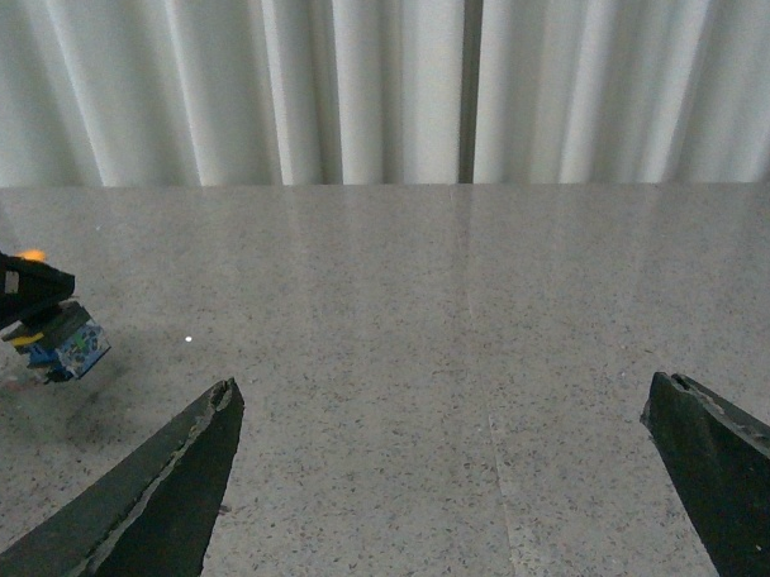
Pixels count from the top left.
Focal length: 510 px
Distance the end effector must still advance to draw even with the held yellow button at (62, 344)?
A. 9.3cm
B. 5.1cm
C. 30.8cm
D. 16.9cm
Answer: D
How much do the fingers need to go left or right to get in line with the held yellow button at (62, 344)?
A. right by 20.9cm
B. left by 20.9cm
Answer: B
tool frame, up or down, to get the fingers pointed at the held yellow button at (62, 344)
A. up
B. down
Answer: B
